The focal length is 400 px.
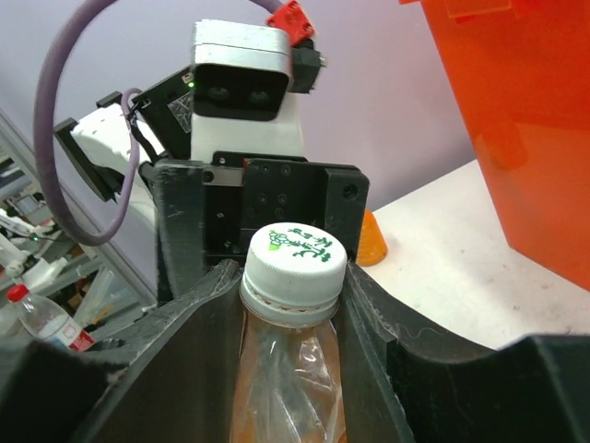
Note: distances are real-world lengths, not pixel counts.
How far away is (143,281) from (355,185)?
0.739m

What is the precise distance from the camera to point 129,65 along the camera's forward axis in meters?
0.658

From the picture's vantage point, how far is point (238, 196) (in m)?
0.199

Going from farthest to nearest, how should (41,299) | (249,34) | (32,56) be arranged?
1. (41,299)
2. (32,56)
3. (249,34)

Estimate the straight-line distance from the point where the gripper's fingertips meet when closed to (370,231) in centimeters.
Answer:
52.2

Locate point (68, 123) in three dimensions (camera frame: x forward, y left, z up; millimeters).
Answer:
(464, 263, 114)

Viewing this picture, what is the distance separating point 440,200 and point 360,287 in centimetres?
68.2

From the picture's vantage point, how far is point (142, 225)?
30.77 inches

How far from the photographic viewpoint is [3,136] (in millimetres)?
656

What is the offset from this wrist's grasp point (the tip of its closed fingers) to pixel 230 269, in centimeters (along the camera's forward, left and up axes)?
(-1.9, 1.9, 0.2)

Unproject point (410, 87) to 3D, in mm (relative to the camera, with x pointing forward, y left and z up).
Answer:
(757, -220, 255)

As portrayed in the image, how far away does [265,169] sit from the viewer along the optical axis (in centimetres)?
19.4

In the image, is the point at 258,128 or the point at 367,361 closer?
the point at 367,361

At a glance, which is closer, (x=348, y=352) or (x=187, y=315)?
(x=187, y=315)

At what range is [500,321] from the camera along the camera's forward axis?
0.483 metres

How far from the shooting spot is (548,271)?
1.671 ft

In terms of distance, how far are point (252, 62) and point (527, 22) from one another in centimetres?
27.1

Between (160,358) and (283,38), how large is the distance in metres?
0.154

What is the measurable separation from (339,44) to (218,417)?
712mm

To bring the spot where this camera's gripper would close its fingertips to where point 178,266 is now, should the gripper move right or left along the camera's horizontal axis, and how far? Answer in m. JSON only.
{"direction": "left", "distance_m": 0.050}

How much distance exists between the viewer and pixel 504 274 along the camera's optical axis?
21.20 inches

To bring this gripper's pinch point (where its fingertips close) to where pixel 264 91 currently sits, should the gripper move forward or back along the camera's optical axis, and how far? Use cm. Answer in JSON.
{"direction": "forward", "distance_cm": 3.8}

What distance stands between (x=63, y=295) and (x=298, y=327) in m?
1.453

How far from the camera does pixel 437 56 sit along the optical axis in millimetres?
738

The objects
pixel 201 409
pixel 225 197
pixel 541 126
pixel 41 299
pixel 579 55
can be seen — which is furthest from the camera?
pixel 41 299

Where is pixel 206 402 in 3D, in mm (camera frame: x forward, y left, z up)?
(86, 19, -39)

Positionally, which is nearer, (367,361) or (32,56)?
(367,361)
